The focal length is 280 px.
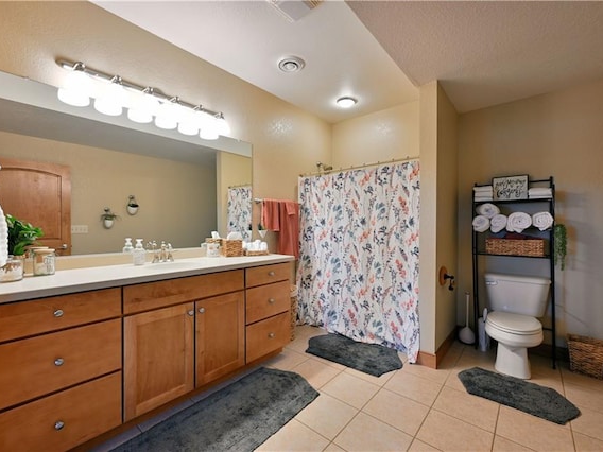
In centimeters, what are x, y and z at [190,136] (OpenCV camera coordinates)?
(-90, -72, 222)

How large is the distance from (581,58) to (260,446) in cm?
310

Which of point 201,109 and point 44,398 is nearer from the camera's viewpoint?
point 44,398

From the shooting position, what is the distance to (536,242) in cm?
230

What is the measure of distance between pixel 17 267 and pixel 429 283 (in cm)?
257

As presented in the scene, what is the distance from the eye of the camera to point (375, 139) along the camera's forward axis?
10.7 feet

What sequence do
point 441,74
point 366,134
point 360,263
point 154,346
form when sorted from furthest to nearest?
point 366,134 → point 360,263 → point 441,74 → point 154,346

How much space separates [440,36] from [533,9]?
1.39 ft

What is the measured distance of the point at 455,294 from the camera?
2839mm

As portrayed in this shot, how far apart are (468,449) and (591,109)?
8.69 ft

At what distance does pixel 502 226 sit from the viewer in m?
2.44

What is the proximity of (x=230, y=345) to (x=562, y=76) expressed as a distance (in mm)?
3130

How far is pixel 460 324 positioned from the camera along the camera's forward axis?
9.29 ft

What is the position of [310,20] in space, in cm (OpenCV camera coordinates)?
(5, -132, 179)

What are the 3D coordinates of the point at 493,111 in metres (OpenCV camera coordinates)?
(1.80, -1.08, 2.69)

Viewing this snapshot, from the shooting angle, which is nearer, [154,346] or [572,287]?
[154,346]

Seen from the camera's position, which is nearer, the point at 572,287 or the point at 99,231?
the point at 99,231

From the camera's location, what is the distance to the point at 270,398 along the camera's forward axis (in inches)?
69.8

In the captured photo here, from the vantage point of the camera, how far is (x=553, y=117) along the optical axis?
7.95 feet

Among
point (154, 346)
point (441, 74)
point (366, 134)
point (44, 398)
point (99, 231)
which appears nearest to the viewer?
point (44, 398)

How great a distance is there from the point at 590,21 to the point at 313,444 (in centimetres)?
271

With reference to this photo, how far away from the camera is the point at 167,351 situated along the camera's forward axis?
5.05 ft

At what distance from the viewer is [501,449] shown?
4.68ft
